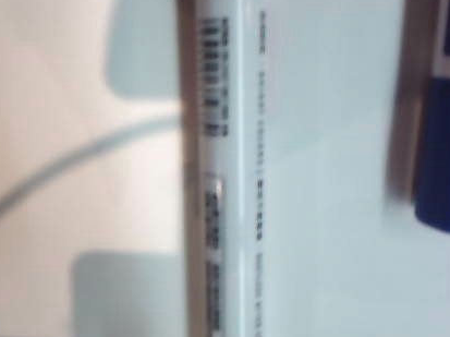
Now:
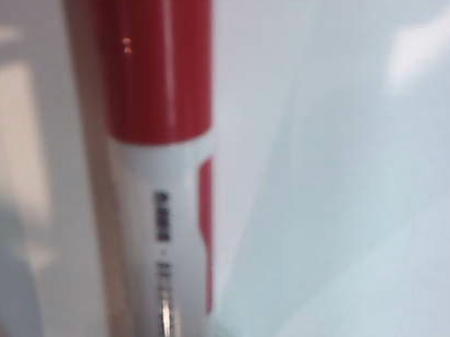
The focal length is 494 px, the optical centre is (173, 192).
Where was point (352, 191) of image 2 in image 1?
out of view
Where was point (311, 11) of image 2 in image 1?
out of view
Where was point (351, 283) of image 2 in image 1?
out of view
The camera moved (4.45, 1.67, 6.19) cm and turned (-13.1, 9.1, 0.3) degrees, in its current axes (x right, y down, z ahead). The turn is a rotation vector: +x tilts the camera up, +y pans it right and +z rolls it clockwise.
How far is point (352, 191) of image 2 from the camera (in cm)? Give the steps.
Same point in image 1: out of view, so can't triangulate
Depth by eye ≈ 8.8 cm
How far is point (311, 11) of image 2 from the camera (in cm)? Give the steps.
Same point in image 1: out of view, so can't triangulate
Depth by eye ≈ 7.2 cm
